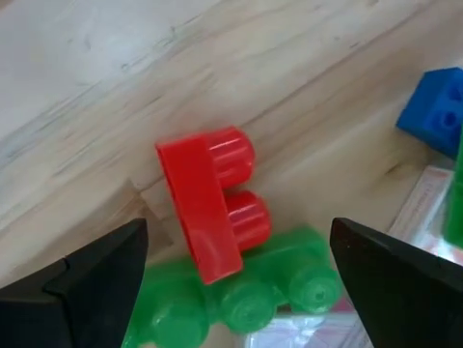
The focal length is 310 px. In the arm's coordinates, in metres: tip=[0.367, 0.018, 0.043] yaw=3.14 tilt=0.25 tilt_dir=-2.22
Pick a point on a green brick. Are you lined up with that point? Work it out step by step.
Green brick: pixel (233, 296)
Going straight down, the gripper lands at: (232, 214)
Gap right in the picture ≈ 0.001 m
Gap up in the picture ≈ -0.038 m
Picture right, in the arm's axes = (cos(yaw), sin(yaw)) = (cos(3.14), sin(3.14)) = (-1.000, 0.002)
Picture up, in the arm's axes = (-sin(yaw), cos(yaw)) = (-0.002, -1.000)
Move = gap right * picture right + gap up * picture up = 0.001 * (-1.000, 0.002) + (-0.038) * (-0.002, -1.000) = (-0.001, 0.038) m
Target = tip + move = (0.367, 0.018) + (-0.001, 0.038) = (0.366, 0.056) m
Distance to move = sqrt((-0.001)^2 + 0.038^2) = 0.038 m
Lined up (within 0.02 m)? 0.038 >= 0.02, so no
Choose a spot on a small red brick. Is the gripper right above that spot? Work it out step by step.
Small red brick: pixel (213, 201)
Going straight down, the gripper lands at: (232, 214)
Gap right in the picture ≈ -0.008 m
Gap up in the picture ≈ 0.006 m
Picture right, in the arm's axes = (cos(yaw), sin(yaw)) = (cos(3.14), sin(3.14)) = (-1.000, 0.002)
Picture up, in the arm's axes = (-sin(yaw), cos(yaw)) = (-0.002, -1.000)
Move = gap right * picture right + gap up * picture up = -0.008 * (-1.000, 0.002) + 0.006 * (-0.002, -1.000) = (0.008, -0.006) m
Target = tip + move = (0.367, 0.018) + (0.008, -0.006) = (0.375, 0.012) m
Distance to move = sqrt(0.008^2 + (-0.006)^2) = 0.010 m
Lined up (within 0.02 m)? 0.010 < 0.02, so yes
